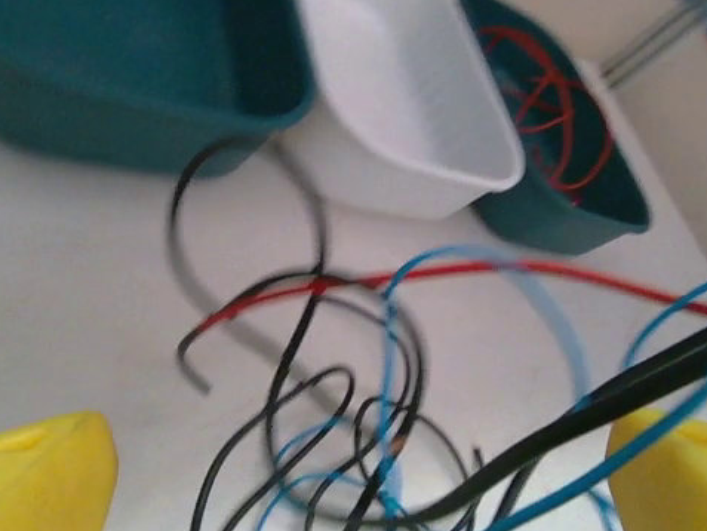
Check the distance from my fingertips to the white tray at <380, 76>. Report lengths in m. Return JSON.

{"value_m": 0.402}

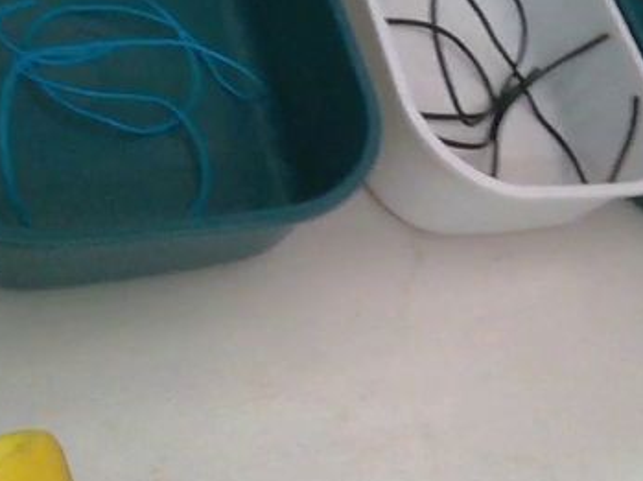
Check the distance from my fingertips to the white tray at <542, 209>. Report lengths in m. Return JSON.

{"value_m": 0.239}

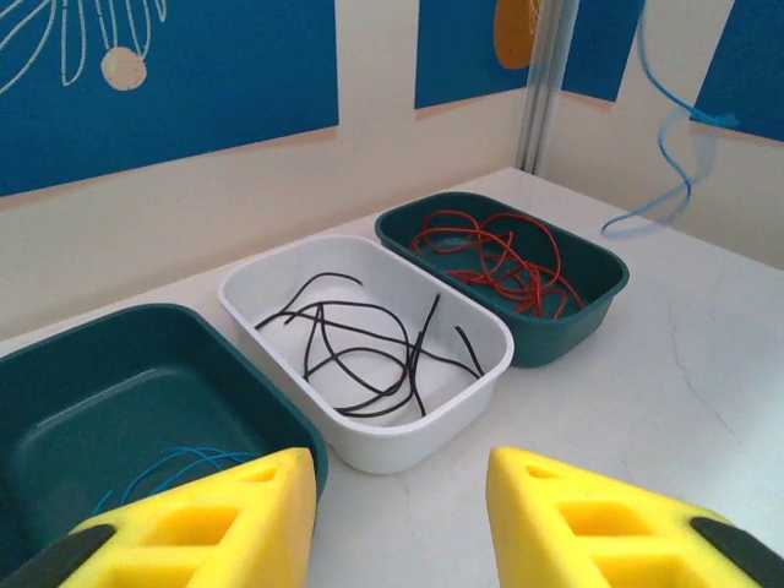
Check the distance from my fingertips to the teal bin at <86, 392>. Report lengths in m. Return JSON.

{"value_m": 0.381}

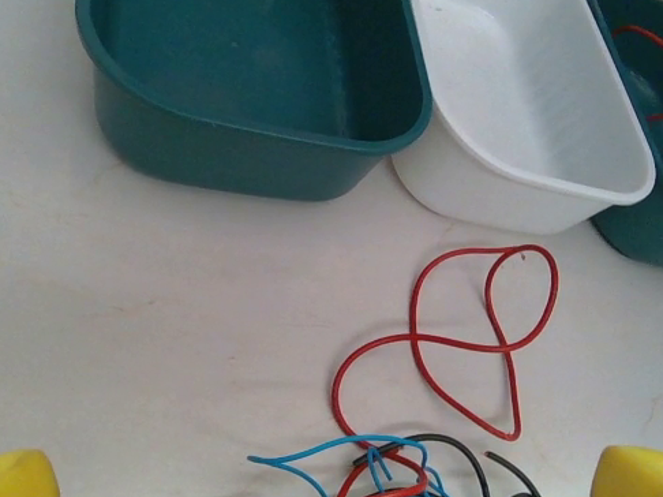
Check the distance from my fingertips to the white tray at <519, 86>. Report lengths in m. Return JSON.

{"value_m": 0.407}

